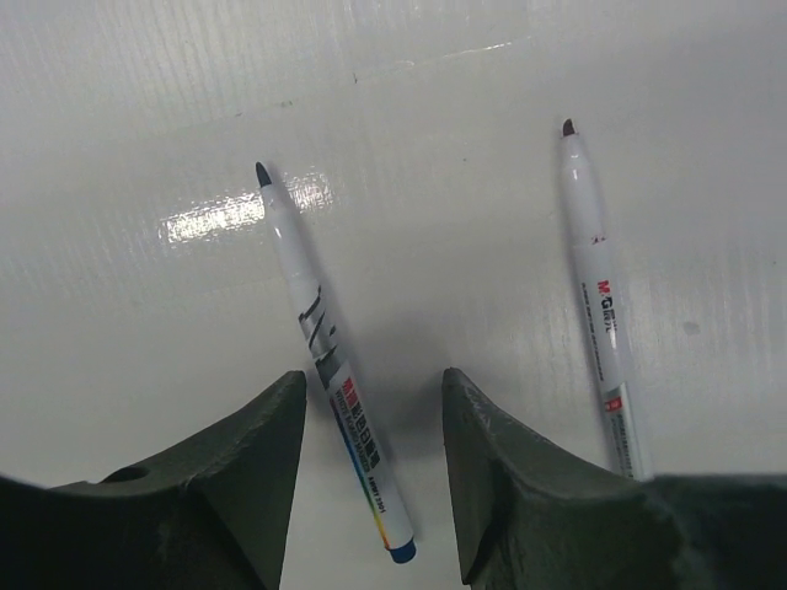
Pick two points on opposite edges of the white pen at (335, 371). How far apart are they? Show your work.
True span ≈ 13.7 cm
Edges: (258, 163), (406, 561)
Span in pixels = √((406 - 258)² + (561 - 163)²) = 425 px
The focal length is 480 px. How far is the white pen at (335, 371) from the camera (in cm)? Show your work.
Distance = focal length × true span / span in pixels = 480 × 13.7 / 425 = 15.5 cm
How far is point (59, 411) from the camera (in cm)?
16.2
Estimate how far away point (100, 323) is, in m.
0.153
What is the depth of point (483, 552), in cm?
8.2
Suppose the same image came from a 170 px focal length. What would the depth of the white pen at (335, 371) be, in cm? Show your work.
Distance = focal length × true span / span in pixels = 170 × 13.7 / 425 = 5.5 cm
